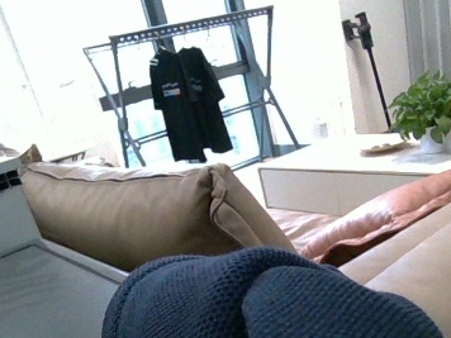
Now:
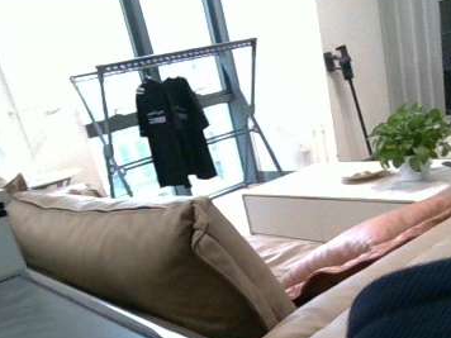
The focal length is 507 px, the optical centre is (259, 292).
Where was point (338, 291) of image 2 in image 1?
[359, 263]
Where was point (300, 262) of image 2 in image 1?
[318, 235]
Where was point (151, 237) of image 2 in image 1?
[167, 205]
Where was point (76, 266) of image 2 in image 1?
[91, 237]
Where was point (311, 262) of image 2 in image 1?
[329, 235]
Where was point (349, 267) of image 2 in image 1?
[369, 239]
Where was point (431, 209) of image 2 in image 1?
out of view
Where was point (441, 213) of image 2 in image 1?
out of view
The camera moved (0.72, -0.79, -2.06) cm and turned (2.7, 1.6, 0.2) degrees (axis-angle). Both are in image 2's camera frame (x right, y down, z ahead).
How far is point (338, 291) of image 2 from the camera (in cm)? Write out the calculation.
In image 1: (359, 263)
Lens distortion: small
Without the rotation = (359, 263) rotated by (-2.7, -1.6, -0.2) degrees = (344, 287)
Parallax in x = 344 − 338 = 6 px, too small to triangulate
Estimated depth ≈ 75.2 cm
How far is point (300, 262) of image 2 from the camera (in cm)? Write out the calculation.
In image 1: (318, 235)
Lens distortion: small
Without the rotation = (318, 235) rotated by (-2.7, -1.6, -0.2) degrees = (303, 259)
Parallax in x = 303 − 300 = 3 px, too small to triangulate
Estimated depth ≈ 122.0 cm
